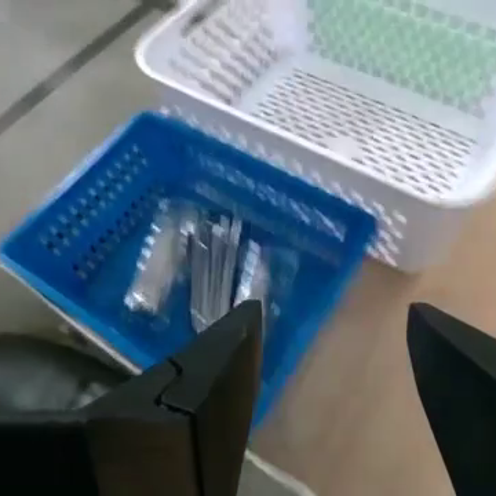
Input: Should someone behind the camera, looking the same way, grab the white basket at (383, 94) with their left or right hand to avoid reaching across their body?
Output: right
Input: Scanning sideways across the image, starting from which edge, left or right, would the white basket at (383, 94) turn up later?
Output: left
